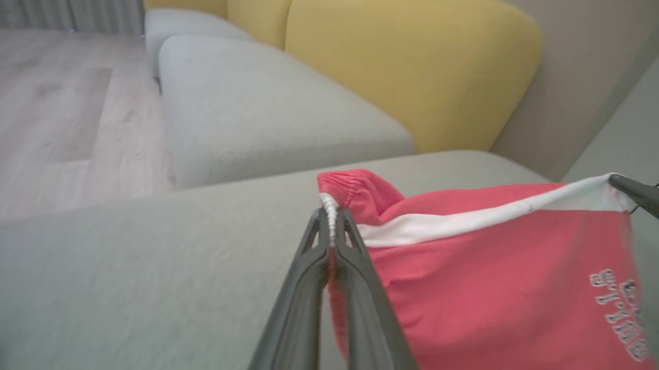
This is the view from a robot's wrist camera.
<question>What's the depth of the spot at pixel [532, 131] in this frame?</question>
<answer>0.766 m</answer>
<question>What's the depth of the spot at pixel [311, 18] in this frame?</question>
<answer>1.131 m</answer>
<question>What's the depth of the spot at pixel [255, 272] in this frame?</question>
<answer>0.211 m</answer>
